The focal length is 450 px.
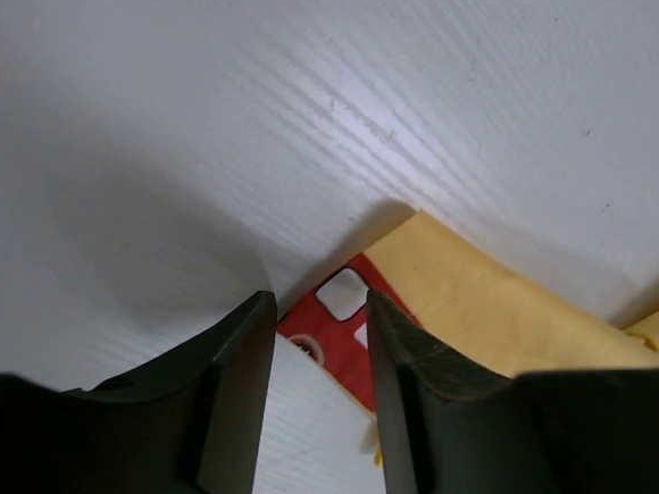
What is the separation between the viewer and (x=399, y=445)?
7.8cm

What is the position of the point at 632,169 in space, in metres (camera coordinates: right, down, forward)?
(0.130, -0.033, 0.187)

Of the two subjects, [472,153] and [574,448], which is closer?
[574,448]

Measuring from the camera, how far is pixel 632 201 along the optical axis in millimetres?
194

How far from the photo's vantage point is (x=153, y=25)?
0.11 metres

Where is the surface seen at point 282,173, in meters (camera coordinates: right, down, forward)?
(-0.014, -0.023, 0.136)

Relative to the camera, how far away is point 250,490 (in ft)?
0.36

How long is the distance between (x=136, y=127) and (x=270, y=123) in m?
0.04

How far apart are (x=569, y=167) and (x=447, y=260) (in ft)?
0.22

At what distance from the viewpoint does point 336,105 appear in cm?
13.5

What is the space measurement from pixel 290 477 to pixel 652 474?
0.17m

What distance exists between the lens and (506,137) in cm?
15.9

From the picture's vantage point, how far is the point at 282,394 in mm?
164

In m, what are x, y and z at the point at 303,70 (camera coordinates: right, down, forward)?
(-0.007, -0.051, 0.128)

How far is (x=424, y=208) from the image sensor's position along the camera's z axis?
0.518ft

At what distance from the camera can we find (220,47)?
0.389ft

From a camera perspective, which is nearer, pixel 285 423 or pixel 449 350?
pixel 449 350

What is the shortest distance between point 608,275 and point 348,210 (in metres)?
0.14

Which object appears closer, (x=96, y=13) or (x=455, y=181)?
(x=96, y=13)

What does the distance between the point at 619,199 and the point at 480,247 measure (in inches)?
2.86

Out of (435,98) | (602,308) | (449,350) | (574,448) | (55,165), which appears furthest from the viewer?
(602,308)

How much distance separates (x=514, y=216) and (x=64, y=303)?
6.21 inches

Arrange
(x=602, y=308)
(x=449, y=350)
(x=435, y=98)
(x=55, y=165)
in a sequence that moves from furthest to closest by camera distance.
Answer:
(x=602, y=308) → (x=435, y=98) → (x=55, y=165) → (x=449, y=350)
